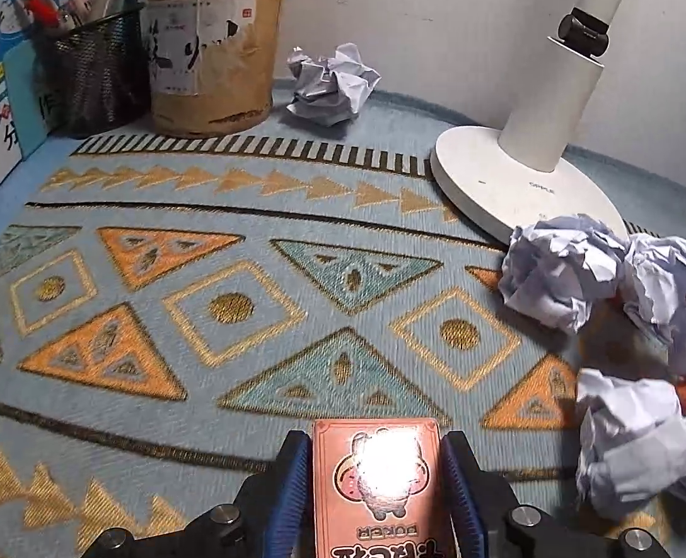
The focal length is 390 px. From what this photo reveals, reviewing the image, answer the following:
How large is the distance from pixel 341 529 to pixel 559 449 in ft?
0.337

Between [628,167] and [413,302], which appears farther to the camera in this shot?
[628,167]

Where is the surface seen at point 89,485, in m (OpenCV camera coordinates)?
(-0.092, 0.067, 0.101)

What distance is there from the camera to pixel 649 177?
32.2 centimetres

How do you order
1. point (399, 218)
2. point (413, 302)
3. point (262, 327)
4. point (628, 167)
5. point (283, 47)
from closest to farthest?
point (262, 327) < point (413, 302) < point (399, 218) < point (283, 47) < point (628, 167)

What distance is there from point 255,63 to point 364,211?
13.4 cm

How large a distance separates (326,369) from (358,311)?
0.106 feet

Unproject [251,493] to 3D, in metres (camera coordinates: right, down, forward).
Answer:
(-0.023, 0.050, 0.080)

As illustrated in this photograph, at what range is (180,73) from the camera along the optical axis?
0.217 meters

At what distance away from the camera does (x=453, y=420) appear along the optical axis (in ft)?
0.452

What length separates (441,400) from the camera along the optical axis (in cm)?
14.3

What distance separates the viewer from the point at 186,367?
13.9 cm

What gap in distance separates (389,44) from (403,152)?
106 mm

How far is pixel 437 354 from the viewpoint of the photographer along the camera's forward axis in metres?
0.158

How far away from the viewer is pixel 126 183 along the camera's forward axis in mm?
214

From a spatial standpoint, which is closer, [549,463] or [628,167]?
[549,463]

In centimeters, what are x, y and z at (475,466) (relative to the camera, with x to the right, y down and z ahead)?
(3.4, 4.8, 8.8)

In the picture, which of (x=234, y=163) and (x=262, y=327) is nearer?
(x=262, y=327)

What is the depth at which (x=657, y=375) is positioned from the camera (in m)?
0.167

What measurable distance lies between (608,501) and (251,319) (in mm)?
160

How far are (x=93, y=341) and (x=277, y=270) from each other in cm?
9.0

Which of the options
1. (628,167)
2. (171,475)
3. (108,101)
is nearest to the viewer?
(171,475)

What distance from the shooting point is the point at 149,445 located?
0.116m
